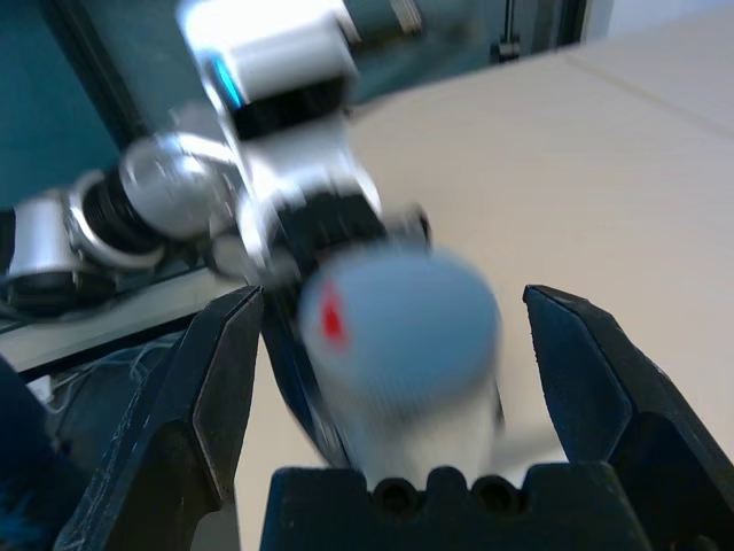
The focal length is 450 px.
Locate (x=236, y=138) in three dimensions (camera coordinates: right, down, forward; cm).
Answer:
(-5.0, -5.5, 18.3)

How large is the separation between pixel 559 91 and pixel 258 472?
65.1 cm

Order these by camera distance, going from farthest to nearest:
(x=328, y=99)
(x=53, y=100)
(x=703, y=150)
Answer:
1. (x=53, y=100)
2. (x=703, y=150)
3. (x=328, y=99)

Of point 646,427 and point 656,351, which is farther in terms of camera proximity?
point 656,351

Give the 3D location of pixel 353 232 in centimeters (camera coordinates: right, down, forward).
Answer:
(-0.2, -1.7, 18.0)

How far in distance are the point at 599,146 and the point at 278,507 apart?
0.592 metres

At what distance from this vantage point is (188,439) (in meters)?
0.078

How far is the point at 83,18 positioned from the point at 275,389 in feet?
3.253

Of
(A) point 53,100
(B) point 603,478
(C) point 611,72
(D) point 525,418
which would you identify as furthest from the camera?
(A) point 53,100

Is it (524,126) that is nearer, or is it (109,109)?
(524,126)

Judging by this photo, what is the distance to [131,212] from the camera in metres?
0.314

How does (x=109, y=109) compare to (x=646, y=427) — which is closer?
(x=646, y=427)

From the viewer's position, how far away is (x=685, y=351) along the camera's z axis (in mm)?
322

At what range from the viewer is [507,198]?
486mm

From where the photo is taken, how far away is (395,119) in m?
0.665

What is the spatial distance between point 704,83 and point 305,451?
0.716 m

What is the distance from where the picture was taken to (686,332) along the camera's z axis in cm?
33.4

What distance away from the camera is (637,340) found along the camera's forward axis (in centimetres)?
33.5

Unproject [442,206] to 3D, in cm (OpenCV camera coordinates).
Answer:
(9.0, -7.5, 49.2)

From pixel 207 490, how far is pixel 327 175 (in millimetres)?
144

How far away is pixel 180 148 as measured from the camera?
0.935ft

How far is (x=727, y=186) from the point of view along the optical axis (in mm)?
449

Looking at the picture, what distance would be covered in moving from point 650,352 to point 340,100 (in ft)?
0.961
